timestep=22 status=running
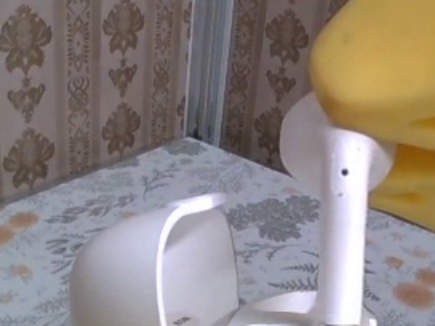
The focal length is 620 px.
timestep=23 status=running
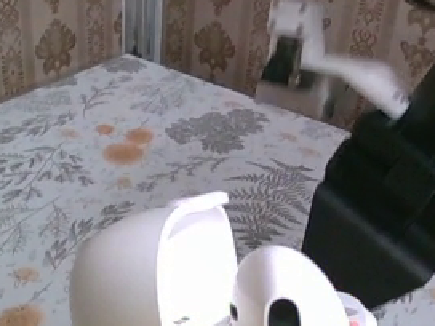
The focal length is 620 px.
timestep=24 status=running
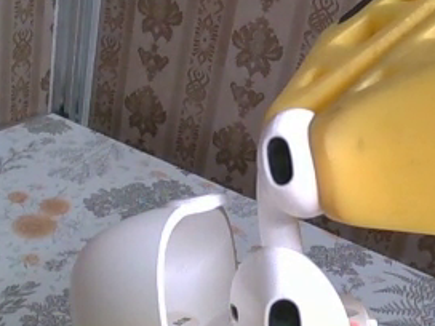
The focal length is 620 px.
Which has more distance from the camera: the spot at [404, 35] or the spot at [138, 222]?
spot at [404, 35]

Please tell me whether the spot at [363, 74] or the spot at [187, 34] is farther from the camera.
spot at [187, 34]

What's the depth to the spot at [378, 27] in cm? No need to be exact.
11

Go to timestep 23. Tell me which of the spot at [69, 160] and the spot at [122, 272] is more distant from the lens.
spot at [69, 160]

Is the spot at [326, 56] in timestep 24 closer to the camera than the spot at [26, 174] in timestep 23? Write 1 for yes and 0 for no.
1

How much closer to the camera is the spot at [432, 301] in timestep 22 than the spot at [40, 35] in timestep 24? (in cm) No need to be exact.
26

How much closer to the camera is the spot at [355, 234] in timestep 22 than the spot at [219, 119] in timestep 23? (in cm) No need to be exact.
66

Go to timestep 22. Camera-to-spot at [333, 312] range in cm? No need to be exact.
7

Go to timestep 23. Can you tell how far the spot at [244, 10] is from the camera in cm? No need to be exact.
83

